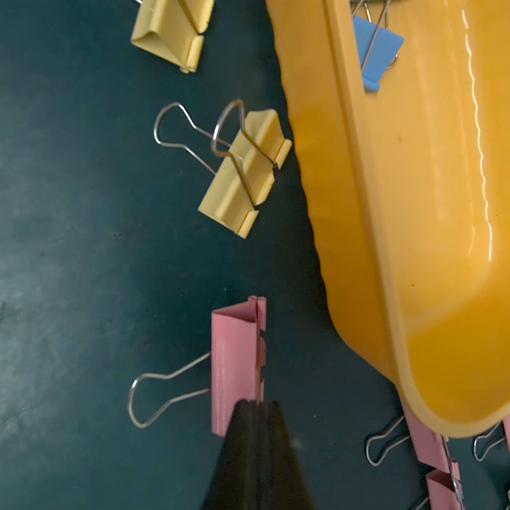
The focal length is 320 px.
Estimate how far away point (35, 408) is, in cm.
13.3
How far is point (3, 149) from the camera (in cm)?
12.4
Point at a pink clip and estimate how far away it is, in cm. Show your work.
Position in the image: (239, 321)
Edges: (212, 366), (262, 366)
Apparent span = 262 - 212 = 50 px
Real span: about 1.7 cm
Distance = focal length * real span / apparent span = 320 * 1.7 / 50 = 10.9 cm
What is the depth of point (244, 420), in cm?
8.6
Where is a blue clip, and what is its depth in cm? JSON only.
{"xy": [389, 41], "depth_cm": 16.5}
